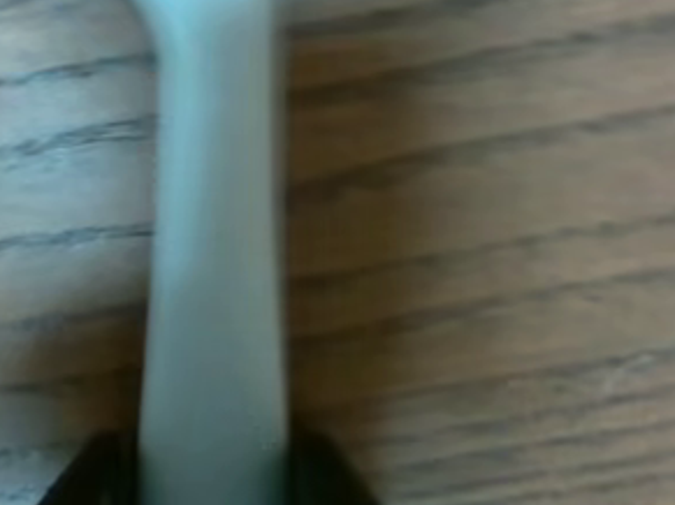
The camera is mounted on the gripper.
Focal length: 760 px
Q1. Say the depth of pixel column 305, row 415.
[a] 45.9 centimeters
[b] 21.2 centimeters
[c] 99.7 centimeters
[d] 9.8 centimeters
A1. [d] 9.8 centimeters

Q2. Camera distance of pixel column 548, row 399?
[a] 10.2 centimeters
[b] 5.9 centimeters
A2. [a] 10.2 centimeters

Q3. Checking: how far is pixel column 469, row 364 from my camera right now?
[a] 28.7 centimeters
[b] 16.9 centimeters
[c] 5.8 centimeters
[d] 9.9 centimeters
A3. [d] 9.9 centimeters

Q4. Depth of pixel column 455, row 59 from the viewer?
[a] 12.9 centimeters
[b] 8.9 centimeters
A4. [b] 8.9 centimeters

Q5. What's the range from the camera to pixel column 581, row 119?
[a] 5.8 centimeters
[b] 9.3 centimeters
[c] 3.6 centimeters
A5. [b] 9.3 centimeters

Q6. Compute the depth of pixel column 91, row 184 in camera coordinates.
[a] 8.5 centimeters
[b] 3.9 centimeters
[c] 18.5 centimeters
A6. [a] 8.5 centimeters

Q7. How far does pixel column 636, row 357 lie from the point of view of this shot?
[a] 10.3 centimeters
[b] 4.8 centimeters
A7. [a] 10.3 centimeters

